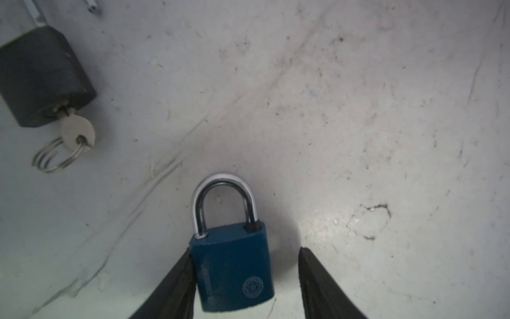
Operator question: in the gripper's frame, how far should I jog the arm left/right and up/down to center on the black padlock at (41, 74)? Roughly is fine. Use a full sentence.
To line the gripper up with the black padlock at (41, 74) in its own frame, it should move 3 inches to the left and 3 inches up.
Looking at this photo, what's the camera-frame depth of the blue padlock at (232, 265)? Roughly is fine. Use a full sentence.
The image puts the blue padlock at (232, 265) at a depth of 3 inches.
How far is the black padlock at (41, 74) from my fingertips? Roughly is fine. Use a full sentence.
The black padlock at (41, 74) lies roughly 5 inches from the fingertips.
